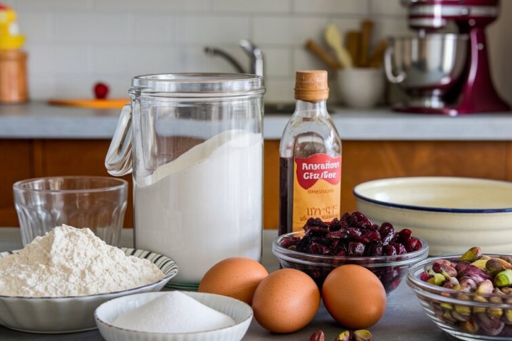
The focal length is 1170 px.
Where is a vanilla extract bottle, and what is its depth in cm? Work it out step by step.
Position in the image: (310, 157)
Endpoints: (301, 229), (314, 71)
Size in pixels = √((314 − 301)² + (229 − 71)²) = 159 px
Real size ≈ 13.8 cm
Depth = focal length × real size / size in pixels = 1170 × 13.8 / 159 = 101.5 cm
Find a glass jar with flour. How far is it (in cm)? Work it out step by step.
Position in the image: (193, 167)
Endpoints: (186, 73), (195, 286)
Size in pixels = √((195 − 186)² + (286 − 73)²) = 213 px
Real size ≈ 17.6 cm
Depth = focal length × real size / size in pixels = 1170 × 17.6 / 213 = 96.7 cm
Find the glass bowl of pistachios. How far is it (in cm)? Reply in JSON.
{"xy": [498, 295], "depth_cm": 81.5}
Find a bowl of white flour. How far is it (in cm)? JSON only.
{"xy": [56, 280], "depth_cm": 85.5}
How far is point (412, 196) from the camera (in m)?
1.218
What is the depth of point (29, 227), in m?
1.021
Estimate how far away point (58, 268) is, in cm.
86.6
